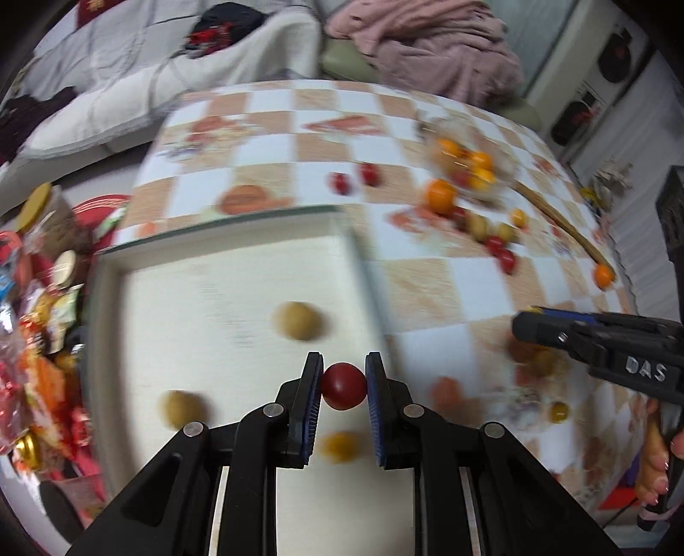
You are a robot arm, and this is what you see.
The distance from the camera to the small round red cherry tomato at (344, 385) is 4 inches.
From the viewpoint of this photo, the surface at (546, 178) is 14 inches away.
Comparing the surface at (441, 164) and the surface at (336, 338), the smaller distance from the camera belongs to the surface at (336, 338).
The vector from the small round red cherry tomato at (344, 385) to the surface at (325, 240) has a length of 6 inches.
In terms of distance to the camera, between the surface at (325, 240) and the surface at (324, 142) the larger belongs to the surface at (324, 142).
Seen from the camera, the surface at (240, 264) lies at a depth of 8 inches.
